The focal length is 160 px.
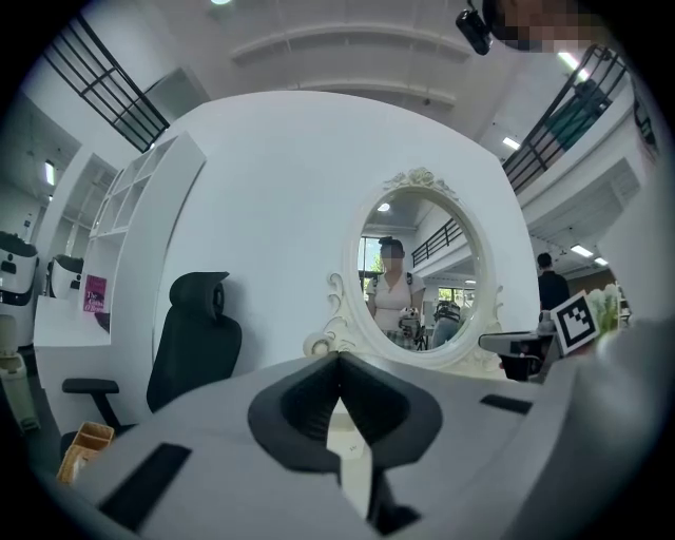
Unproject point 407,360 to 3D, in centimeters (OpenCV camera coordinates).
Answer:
(20.4, 25.6, 40.4)

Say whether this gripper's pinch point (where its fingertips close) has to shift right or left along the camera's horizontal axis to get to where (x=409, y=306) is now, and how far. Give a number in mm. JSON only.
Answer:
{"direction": "right", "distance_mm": 227}

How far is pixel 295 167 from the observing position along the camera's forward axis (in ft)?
2.08

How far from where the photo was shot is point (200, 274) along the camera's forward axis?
1.473 feet

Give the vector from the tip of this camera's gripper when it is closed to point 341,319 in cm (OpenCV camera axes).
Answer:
(0.4, 8.5, 34.2)

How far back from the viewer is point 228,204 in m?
0.63

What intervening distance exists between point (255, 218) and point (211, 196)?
0.37 m

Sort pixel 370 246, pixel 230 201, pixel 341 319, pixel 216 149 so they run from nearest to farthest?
pixel 341 319, pixel 370 246, pixel 230 201, pixel 216 149

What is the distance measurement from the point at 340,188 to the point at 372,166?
0.18 m

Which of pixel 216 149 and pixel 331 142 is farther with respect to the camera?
pixel 216 149

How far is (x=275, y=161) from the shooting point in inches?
25.88

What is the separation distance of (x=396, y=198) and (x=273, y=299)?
1.923 ft

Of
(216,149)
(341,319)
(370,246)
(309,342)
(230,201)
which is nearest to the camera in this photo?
(309,342)

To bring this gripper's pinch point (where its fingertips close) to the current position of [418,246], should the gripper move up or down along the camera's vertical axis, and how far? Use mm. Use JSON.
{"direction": "up", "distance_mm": 146}

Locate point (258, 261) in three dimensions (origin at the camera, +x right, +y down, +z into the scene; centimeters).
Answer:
(-28.8, -4.0, 55.2)

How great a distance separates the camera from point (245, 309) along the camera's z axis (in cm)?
52.0

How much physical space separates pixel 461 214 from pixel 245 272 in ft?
2.81

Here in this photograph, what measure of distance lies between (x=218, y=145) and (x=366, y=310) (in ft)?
4.55

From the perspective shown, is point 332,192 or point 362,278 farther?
point 332,192

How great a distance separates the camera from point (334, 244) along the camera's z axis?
1.754 feet

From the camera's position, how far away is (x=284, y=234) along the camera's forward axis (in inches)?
22.19

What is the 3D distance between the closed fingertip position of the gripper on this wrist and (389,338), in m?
0.40

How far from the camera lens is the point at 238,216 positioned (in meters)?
0.61

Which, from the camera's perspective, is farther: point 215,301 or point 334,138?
point 334,138

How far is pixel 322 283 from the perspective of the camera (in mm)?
512

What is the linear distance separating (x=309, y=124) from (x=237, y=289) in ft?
3.10

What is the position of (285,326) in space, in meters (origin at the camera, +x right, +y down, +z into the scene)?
(-0.170, 0.180, 0.495)
